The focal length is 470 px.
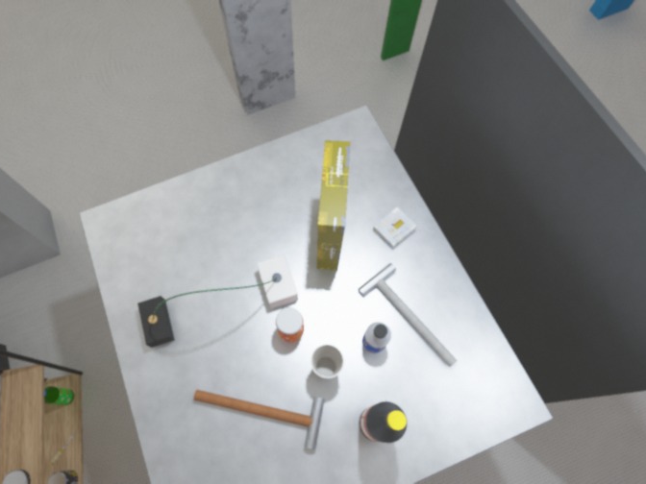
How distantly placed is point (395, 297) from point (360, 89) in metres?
1.748

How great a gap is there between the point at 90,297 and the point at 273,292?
4.610ft

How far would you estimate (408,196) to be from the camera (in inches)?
51.88

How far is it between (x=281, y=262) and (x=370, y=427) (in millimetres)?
449

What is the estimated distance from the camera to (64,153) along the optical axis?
2.444 m

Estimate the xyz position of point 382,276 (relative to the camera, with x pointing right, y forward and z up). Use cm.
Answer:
(14.8, 120.1, -8.6)

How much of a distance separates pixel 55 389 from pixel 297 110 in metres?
1.781

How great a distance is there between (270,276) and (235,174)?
1.146ft

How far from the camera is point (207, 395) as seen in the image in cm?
108.2

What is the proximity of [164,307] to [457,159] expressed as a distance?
911 mm

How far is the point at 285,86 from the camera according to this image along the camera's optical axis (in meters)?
2.485

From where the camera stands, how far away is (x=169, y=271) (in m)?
1.220

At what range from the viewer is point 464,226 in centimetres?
150.6

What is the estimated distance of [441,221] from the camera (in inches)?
64.91

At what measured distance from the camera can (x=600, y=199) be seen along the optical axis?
0.950 meters

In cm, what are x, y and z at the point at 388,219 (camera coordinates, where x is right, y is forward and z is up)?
(17.2, 125.8, 6.0)

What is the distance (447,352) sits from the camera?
44.67 inches

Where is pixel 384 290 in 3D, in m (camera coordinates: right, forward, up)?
(0.151, 1.191, -0.121)
